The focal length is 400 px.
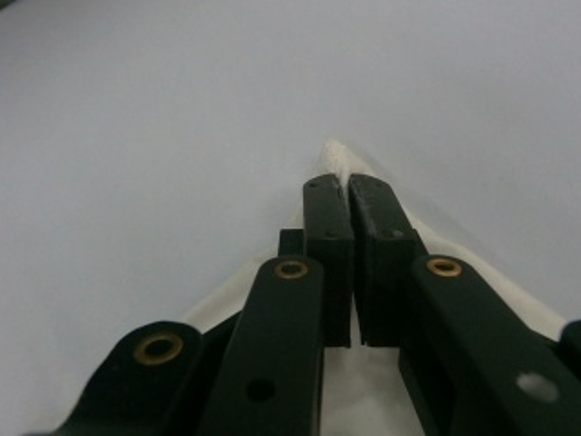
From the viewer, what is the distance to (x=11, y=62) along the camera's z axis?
0.537ft

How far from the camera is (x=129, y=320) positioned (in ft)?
0.36

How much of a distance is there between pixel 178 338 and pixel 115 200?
7.8 cm

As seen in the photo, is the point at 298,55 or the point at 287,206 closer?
the point at 287,206

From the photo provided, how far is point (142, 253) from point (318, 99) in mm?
74

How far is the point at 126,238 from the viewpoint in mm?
121

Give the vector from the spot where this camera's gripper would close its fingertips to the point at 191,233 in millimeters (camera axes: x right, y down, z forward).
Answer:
(-45, -2, 6)

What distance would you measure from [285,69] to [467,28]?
66 mm

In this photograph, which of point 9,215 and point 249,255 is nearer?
point 249,255

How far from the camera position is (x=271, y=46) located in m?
0.15

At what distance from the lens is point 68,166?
0.447ft

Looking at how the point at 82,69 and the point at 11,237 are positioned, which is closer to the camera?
the point at 11,237

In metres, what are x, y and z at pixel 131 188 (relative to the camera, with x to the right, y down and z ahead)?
(-0.050, -0.009, 0.128)

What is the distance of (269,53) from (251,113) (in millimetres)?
28

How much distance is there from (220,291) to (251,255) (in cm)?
1.7

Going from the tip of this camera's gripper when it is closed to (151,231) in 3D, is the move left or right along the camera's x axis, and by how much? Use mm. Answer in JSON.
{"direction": "left", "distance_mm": 57}

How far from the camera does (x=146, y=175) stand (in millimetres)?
130

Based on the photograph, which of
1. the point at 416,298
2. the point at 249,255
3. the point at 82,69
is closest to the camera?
the point at 416,298

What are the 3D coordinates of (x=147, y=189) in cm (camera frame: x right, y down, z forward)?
(-4.5, -0.9, 12.7)

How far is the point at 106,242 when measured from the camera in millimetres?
121

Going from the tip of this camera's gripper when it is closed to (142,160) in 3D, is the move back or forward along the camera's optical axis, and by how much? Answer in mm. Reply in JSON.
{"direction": "forward", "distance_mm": 21}

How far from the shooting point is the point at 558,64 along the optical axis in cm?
12.3

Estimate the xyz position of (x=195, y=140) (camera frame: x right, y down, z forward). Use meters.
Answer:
(-0.031, -0.025, 0.133)

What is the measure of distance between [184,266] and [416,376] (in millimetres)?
70

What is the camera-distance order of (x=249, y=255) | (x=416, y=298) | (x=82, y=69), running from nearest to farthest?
(x=416, y=298), (x=249, y=255), (x=82, y=69)

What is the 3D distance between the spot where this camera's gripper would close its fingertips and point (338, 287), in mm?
32

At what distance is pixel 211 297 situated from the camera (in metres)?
0.10
